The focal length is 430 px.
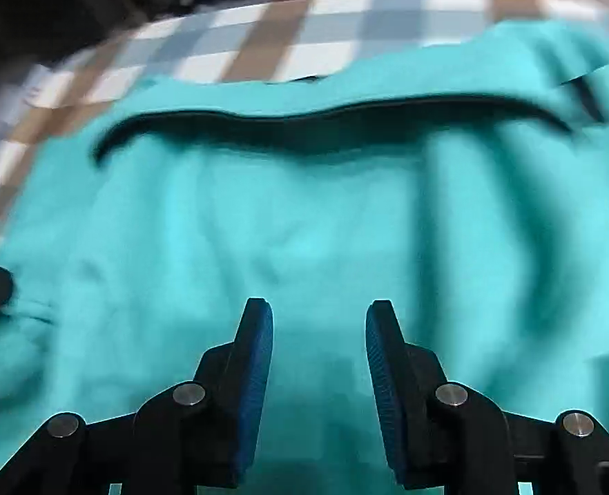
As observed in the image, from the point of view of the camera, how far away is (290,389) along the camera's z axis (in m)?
0.15

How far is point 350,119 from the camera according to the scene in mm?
195

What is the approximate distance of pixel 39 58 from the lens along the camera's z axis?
167.8 centimetres

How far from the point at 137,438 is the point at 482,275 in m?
0.13

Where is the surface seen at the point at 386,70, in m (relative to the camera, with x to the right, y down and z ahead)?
(0.039, -0.084, 0.188)

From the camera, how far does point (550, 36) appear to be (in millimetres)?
194

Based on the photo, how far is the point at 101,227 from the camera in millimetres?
199

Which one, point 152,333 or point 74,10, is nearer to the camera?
point 152,333

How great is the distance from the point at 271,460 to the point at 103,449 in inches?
3.38

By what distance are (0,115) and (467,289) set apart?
42.11 inches

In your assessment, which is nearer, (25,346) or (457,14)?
(25,346)

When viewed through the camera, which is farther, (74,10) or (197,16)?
(74,10)

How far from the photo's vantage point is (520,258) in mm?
152

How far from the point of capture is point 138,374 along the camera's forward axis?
16.8 centimetres

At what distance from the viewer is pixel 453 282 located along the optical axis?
152 millimetres

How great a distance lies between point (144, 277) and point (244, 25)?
1.004 ft

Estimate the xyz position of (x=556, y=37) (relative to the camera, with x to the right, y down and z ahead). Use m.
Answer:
(0.147, -0.118, 0.193)

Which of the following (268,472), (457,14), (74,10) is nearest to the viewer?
(268,472)

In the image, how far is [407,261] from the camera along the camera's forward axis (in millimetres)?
172

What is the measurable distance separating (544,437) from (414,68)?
0.17m

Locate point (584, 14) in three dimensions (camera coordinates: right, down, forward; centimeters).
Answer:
(25.8, -20.6, 28.3)

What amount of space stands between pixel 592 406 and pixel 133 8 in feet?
6.20

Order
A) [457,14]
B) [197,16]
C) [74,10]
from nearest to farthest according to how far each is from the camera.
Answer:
[457,14] → [197,16] → [74,10]
